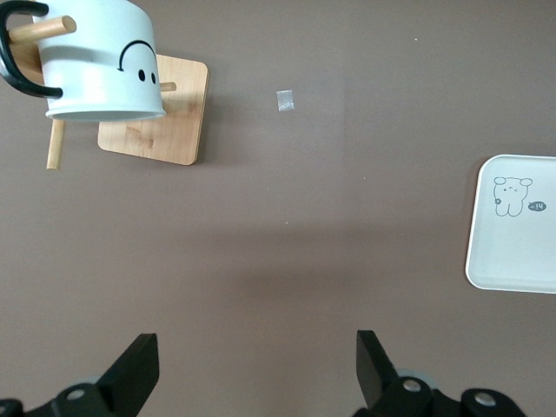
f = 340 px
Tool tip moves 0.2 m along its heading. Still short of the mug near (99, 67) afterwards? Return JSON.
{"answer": false}
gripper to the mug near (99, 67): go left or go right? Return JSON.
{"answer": "left"}
